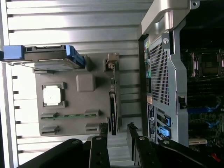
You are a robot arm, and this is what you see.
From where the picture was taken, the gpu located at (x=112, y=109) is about 11 inches away.
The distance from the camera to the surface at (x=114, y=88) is 11 inches.
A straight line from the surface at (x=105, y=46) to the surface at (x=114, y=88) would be 5 inches long.
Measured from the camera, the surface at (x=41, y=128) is 14 inches away.
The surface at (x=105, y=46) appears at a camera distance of 14 inches.
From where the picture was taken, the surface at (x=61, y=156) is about 3 inches away.
